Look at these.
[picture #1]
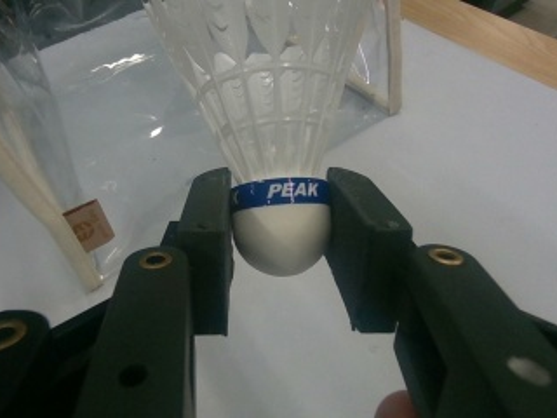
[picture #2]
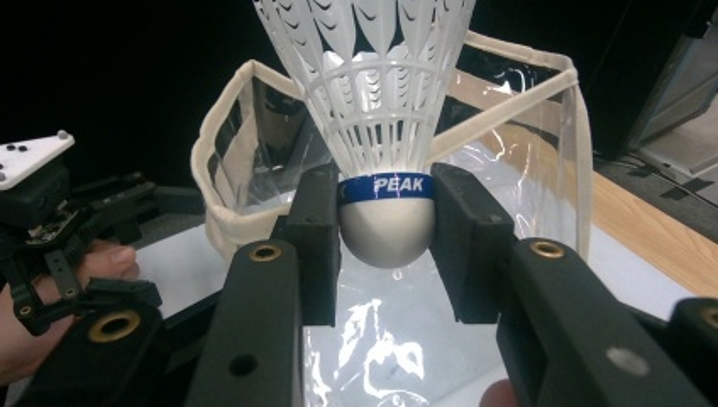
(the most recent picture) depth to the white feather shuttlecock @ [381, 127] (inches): 3.9
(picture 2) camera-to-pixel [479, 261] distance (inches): 3.2
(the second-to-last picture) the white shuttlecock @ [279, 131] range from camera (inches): 3.8
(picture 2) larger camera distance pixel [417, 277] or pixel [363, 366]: pixel [417, 277]
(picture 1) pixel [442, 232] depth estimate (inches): 9.0
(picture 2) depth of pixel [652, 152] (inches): 57.5
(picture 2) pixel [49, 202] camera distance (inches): 10.0
